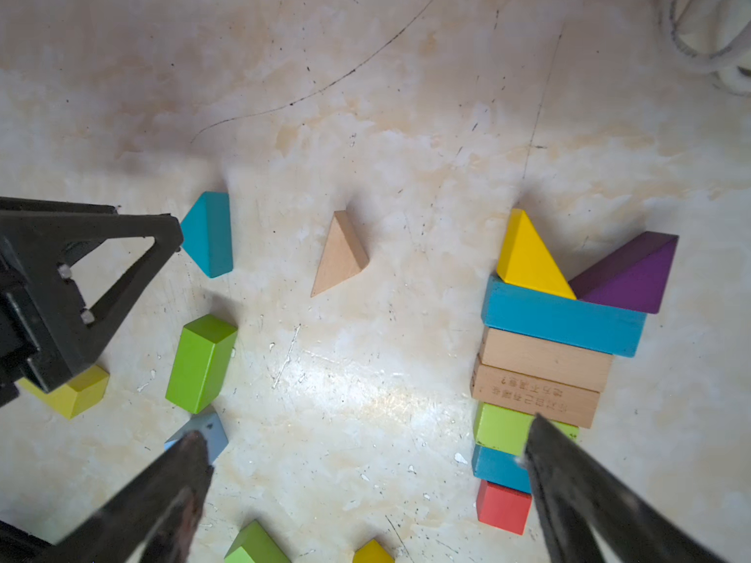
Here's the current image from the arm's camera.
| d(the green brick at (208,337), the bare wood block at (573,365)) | 0.25 m. |
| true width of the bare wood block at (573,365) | 0.02 m. |
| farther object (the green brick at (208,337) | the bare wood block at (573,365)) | The green brick. |
